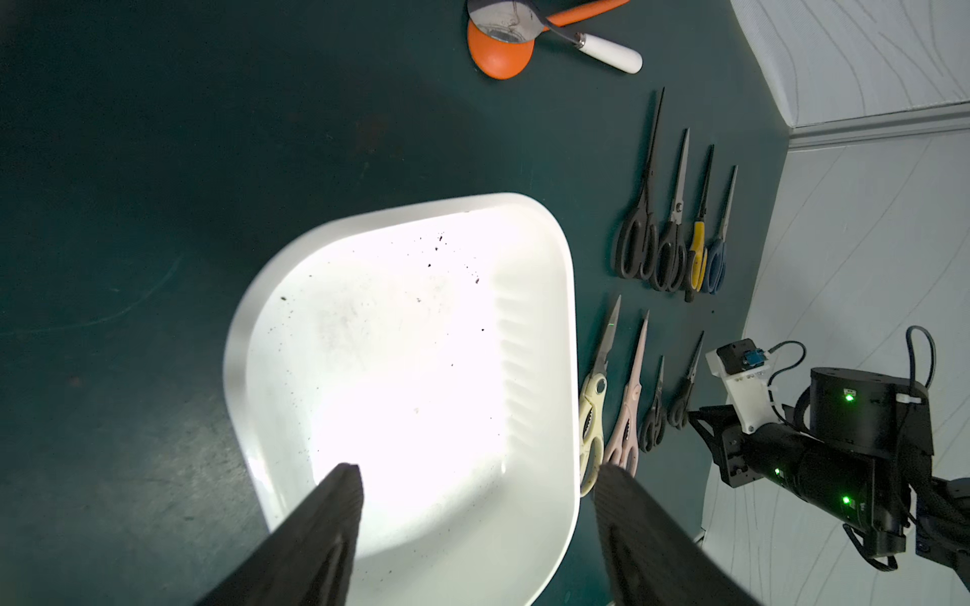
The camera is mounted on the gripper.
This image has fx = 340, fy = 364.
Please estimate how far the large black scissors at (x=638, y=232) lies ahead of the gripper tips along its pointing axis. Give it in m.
About 0.244 meters.
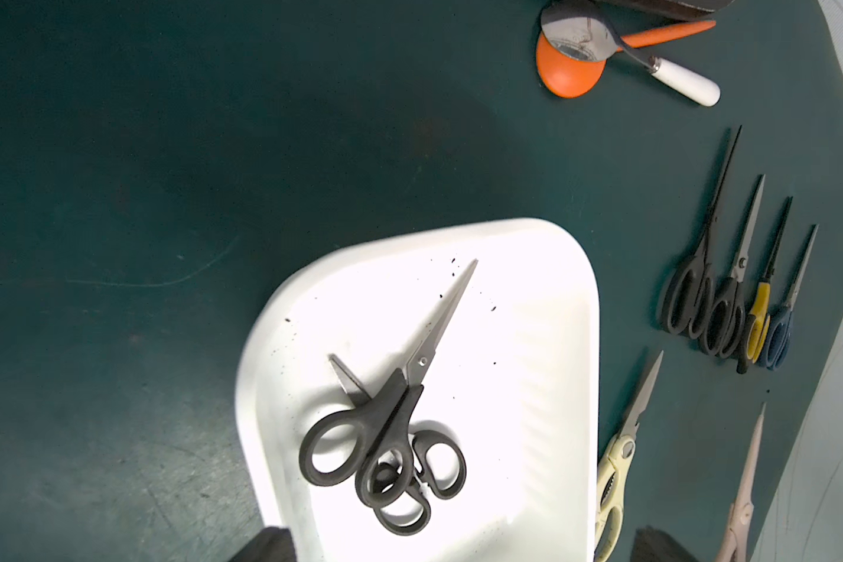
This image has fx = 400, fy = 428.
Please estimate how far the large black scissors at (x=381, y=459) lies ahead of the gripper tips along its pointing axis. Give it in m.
About 0.102 meters.
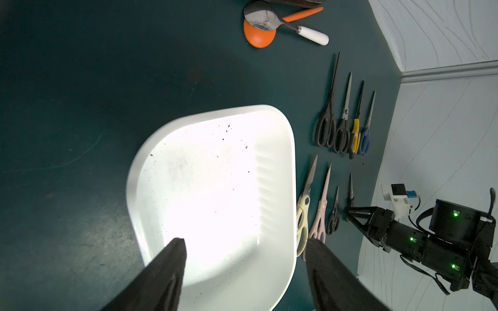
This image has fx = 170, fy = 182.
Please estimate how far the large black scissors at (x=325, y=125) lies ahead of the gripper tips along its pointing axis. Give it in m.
About 0.249 meters.
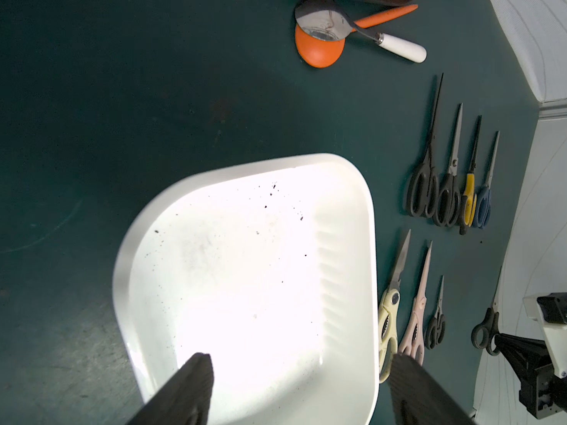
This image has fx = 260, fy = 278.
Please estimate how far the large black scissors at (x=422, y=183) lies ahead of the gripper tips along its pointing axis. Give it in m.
About 0.245 meters.
